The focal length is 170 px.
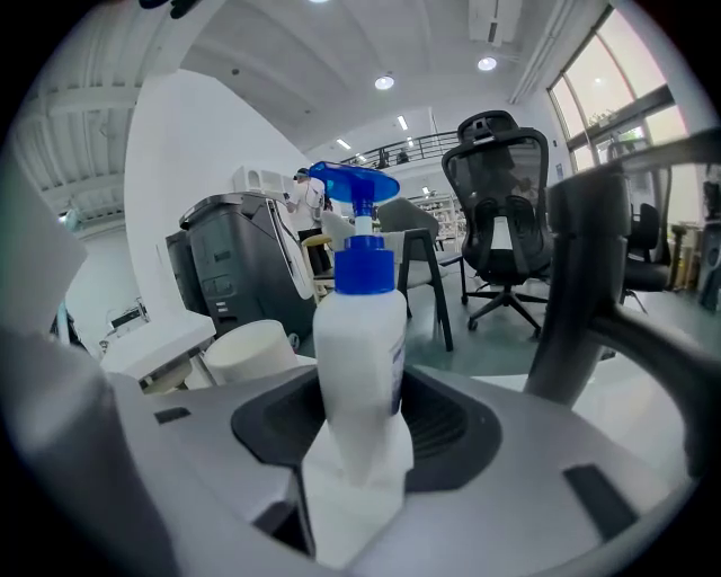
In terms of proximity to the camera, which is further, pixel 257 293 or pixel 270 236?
pixel 270 236

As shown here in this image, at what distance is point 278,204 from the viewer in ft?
3.432

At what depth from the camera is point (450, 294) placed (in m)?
1.459

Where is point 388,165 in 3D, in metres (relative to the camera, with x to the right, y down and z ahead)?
(0.705, -3.796, 4.718)

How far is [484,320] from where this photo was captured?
97.2cm

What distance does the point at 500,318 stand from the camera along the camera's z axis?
0.941m

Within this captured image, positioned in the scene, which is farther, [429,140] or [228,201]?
[429,140]

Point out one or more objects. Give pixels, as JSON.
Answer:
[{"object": "bottle", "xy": [358, 339]}, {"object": "faucet", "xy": [580, 283]}, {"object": "cup", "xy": [254, 353]}]

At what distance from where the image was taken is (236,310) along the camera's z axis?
2.714 feet

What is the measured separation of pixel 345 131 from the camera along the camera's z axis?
14.827 feet

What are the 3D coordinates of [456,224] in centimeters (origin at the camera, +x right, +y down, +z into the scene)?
(234.0, -154.4, 394.3)

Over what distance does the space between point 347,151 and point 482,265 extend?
667.1 cm

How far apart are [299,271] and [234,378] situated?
1.128 metres

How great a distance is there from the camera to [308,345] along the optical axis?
1.060 metres

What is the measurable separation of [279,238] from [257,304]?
0.449 metres

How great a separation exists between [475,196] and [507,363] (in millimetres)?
829

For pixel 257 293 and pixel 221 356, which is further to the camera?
pixel 257 293

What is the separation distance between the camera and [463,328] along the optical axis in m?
0.958
